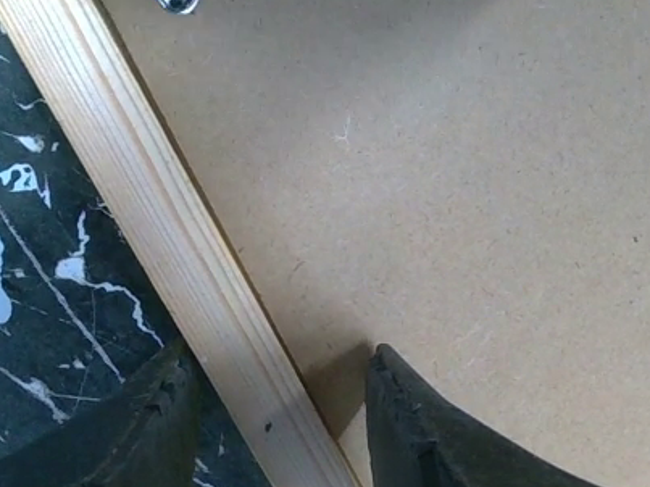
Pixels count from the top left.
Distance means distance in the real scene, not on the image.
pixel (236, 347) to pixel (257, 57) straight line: 6 centimeters
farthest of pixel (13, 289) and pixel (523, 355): pixel (523, 355)
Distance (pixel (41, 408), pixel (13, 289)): 3 centimeters
